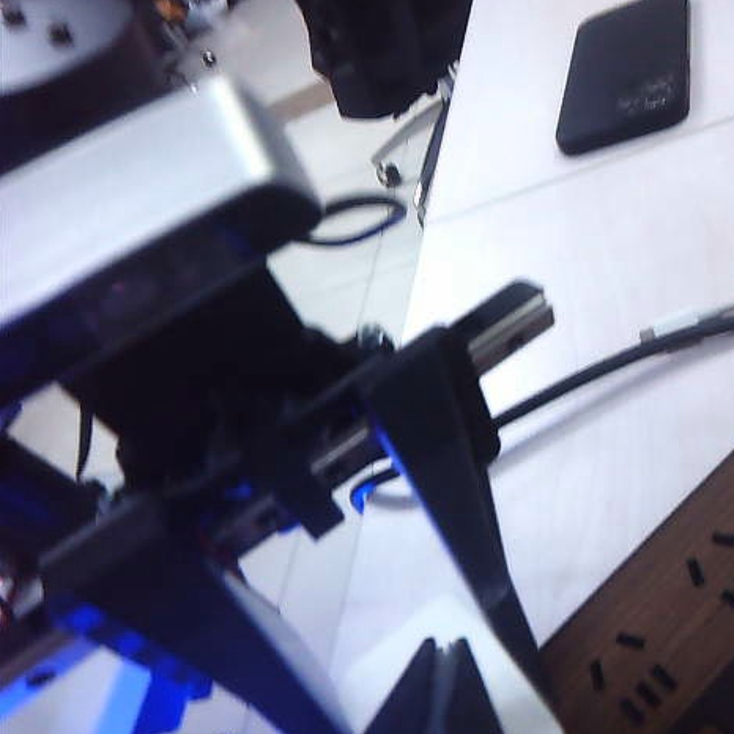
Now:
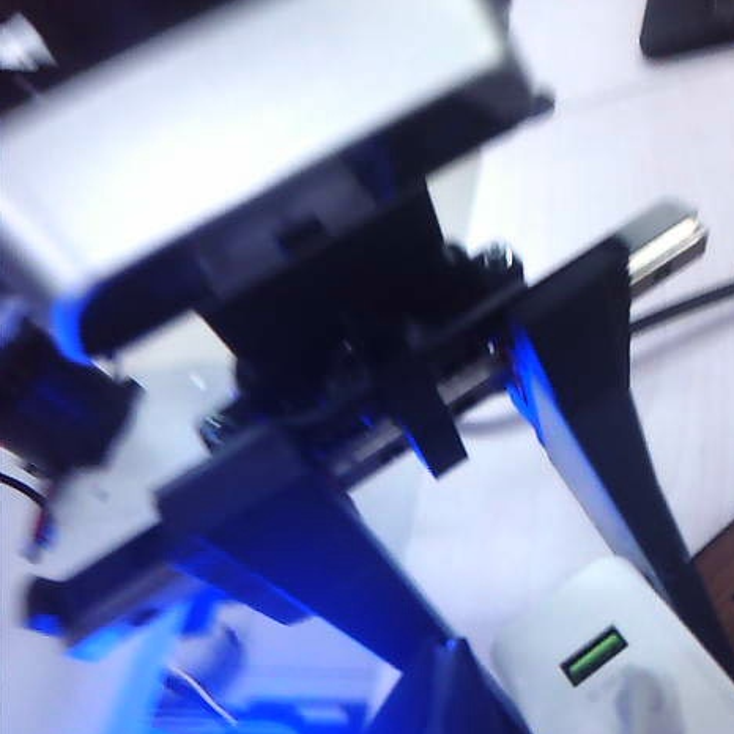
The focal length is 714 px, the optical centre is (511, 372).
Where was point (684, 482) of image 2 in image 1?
[591, 538]
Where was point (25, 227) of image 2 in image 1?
out of view
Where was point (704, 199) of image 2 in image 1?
[613, 275]
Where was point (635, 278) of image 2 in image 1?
[486, 347]
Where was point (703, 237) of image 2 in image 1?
[549, 309]
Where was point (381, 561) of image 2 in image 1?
[235, 612]
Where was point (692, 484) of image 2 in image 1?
[598, 539]
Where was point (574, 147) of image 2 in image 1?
[501, 235]
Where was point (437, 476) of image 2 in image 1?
[317, 538]
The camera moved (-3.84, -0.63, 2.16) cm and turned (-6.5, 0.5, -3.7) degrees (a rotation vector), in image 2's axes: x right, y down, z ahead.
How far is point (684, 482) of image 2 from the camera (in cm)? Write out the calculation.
Same point in image 1: (591, 538)
Lens distortion: small
Corrected for the turn = (591, 538) rotated by (6.5, -0.5, 3.7) degrees = (575, 459)
Shift in x = 575 − 684 = -109 px
Pixels from centre = 575 − 511 = 64 px
Depth = (focal length × move right − pixels from centre × move ahead) ÷ shift = (714 × (-3.84) − 64 × 2.16) ÷ (-109) = (-2741.76 − 138.24) ÷ (-109) = -2880 ÷ (-109) = 26.4 cm
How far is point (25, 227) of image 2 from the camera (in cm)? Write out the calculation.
Same point in image 1: out of view, so can't triangulate
Estimated depth ≈ 7.7 cm
